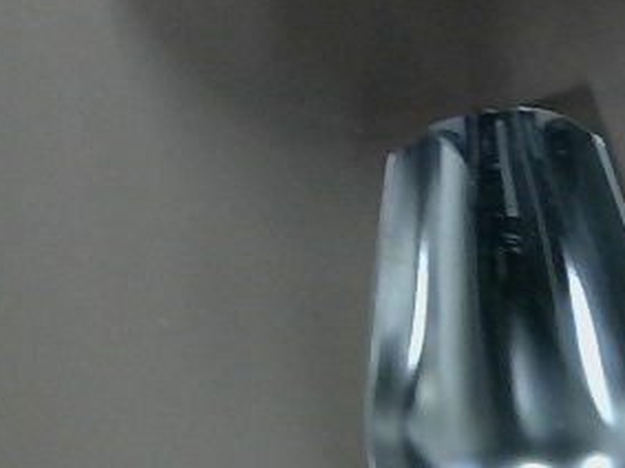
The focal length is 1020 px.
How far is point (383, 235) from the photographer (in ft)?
1.081

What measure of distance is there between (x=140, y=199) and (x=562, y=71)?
0.526 ft

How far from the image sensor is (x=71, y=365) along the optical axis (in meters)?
0.401

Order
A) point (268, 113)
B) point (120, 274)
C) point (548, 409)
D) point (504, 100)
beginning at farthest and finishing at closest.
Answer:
1. point (120, 274)
2. point (268, 113)
3. point (504, 100)
4. point (548, 409)

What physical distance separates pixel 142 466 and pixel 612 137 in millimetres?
206

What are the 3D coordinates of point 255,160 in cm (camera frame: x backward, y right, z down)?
(-36.2, -2.0, -2.6)

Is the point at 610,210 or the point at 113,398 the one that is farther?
the point at 113,398

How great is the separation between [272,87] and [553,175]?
0.106 m

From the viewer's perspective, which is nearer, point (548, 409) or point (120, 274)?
point (548, 409)

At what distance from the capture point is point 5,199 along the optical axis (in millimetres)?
402

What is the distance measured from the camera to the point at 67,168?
39.3cm

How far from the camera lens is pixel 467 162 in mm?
309

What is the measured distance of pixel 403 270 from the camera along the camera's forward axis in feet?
1.041

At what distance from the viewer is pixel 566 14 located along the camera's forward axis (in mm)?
322

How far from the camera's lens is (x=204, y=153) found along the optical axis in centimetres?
37.1

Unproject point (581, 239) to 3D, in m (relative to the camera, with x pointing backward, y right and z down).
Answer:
(-0.305, 0.082, 0.002)

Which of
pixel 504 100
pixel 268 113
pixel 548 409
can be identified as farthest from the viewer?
pixel 268 113

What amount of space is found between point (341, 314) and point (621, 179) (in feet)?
0.348

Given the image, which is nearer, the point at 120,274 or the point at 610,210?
the point at 610,210

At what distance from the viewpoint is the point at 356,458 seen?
36.1 centimetres

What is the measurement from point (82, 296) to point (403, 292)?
0.137 meters

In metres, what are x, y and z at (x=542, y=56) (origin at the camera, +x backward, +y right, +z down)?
(-0.326, 0.075, -0.058)

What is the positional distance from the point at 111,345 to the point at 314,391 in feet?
0.269
